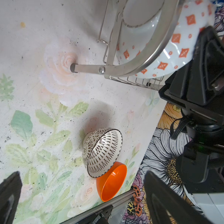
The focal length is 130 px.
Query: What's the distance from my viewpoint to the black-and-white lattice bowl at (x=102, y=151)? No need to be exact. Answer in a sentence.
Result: From the viewpoint of this photo, the black-and-white lattice bowl at (x=102, y=151) is 34 centimetres away.
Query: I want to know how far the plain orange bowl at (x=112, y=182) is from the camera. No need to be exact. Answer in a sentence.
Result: In this image, the depth of the plain orange bowl at (x=112, y=182) is roughly 41 centimetres.
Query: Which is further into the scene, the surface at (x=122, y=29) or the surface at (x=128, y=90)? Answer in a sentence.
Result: Of the two, the surface at (x=122, y=29) and the surface at (x=128, y=90), the farther is the surface at (x=128, y=90).
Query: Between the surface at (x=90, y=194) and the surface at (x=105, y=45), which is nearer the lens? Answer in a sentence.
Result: Looking at the surface at (x=105, y=45) and the surface at (x=90, y=194), the camera sits closer to the surface at (x=105, y=45).
